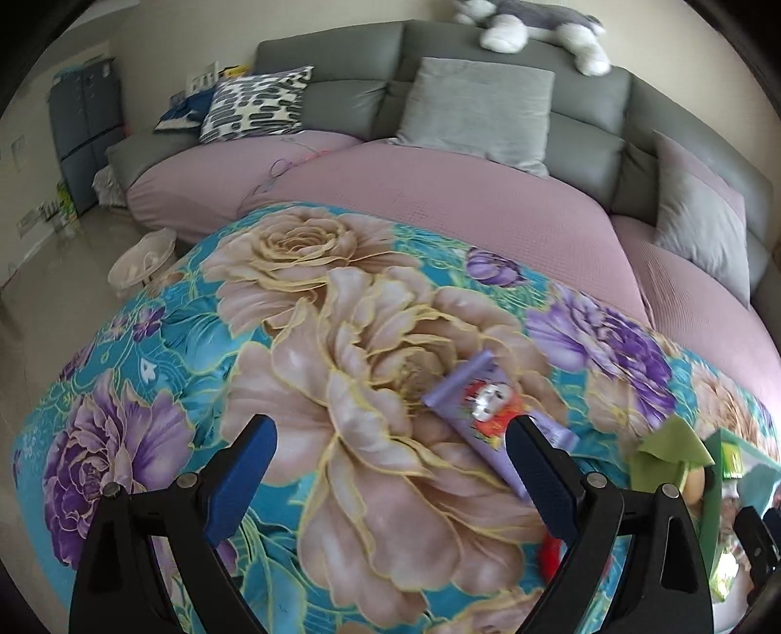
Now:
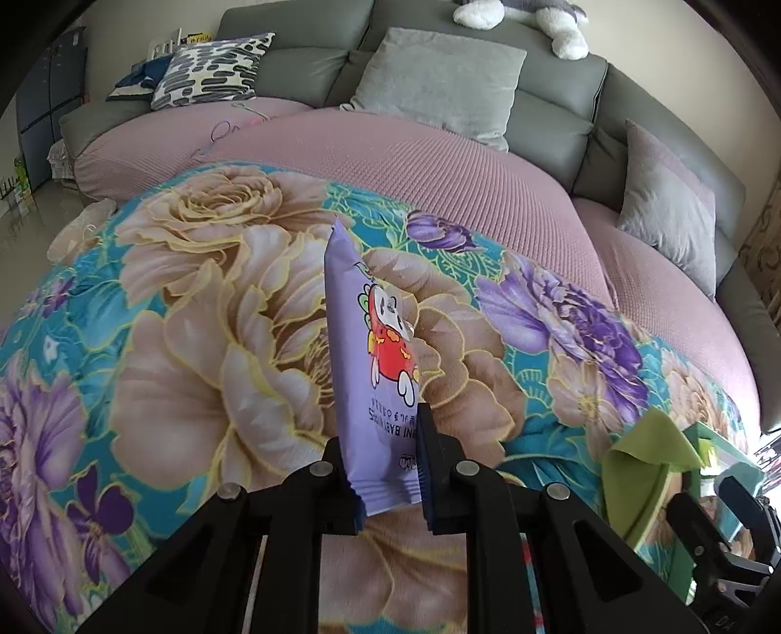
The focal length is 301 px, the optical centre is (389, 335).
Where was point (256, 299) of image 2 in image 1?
[349, 332]
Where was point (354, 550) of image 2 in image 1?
[433, 527]
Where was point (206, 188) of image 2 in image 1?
[283, 230]
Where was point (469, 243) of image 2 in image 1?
[519, 277]
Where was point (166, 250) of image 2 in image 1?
[258, 288]
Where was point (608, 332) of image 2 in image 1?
[641, 350]
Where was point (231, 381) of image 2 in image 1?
[335, 399]
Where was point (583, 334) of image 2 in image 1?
[617, 353]
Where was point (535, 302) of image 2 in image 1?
[576, 327]
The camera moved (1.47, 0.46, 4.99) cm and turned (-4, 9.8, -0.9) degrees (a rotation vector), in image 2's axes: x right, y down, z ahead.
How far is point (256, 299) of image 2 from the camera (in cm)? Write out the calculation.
Same point in image 1: (349, 332)
Lens distortion: too large to triangulate
Depth ≈ 18.2 cm
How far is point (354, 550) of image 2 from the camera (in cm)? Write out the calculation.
Same point in image 1: (433, 527)
Lens distortion: too large to triangulate
Depth ≈ 11.5 cm
